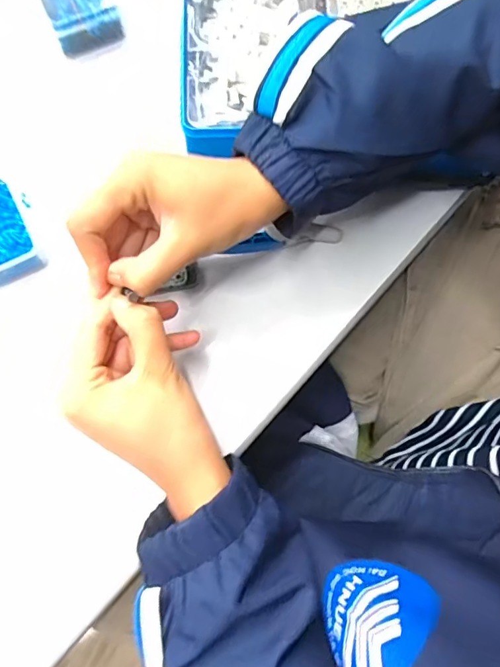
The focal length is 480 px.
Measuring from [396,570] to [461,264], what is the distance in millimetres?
347

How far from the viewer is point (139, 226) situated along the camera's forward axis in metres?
0.294

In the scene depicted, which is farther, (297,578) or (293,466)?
(293,466)

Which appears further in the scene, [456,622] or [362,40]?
[362,40]

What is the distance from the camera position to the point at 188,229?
0.266 m

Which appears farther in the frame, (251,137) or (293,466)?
(293,466)

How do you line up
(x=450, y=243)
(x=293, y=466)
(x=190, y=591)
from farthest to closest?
(x=450, y=243)
(x=293, y=466)
(x=190, y=591)

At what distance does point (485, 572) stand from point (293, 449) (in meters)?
0.206

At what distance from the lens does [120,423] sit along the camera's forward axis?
0.852 feet

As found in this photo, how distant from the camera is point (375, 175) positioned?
0.292 metres

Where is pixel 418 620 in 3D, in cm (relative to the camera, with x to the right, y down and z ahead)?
(6.4, 10.9, 19.4)

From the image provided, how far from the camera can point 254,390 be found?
387mm

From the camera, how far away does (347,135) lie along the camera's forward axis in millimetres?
266

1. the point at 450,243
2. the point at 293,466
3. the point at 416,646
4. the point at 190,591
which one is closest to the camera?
the point at 416,646

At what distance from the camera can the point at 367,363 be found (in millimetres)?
513

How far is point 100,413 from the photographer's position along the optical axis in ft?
0.846

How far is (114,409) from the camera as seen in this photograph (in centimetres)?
25.9

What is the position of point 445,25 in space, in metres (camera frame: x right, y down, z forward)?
(0.113, -0.179, 0.277)

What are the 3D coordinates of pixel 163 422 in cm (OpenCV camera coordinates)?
(-4.8, 4.8, 26.6)

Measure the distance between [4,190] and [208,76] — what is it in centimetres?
17.2

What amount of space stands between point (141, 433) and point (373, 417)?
0.367m

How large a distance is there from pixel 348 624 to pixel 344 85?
0.267 m

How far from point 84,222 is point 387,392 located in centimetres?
39.3
